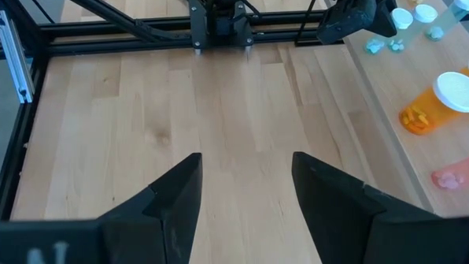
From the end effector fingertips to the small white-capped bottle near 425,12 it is 35.8cm.
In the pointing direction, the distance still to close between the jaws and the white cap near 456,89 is 15.6cm.
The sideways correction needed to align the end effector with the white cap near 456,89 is 22.3cm right.
